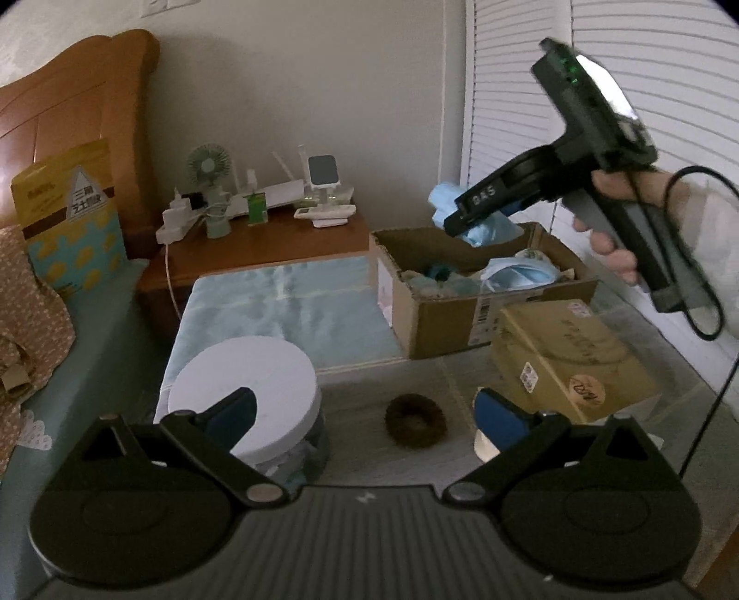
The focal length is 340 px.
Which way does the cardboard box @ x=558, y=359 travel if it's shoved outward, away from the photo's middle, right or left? Right.
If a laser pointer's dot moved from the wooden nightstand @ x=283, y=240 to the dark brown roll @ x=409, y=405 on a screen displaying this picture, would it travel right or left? Right.
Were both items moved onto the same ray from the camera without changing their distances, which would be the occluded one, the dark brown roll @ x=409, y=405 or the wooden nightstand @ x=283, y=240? The wooden nightstand.
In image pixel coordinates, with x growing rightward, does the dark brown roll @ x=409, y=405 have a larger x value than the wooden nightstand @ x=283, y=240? Yes.
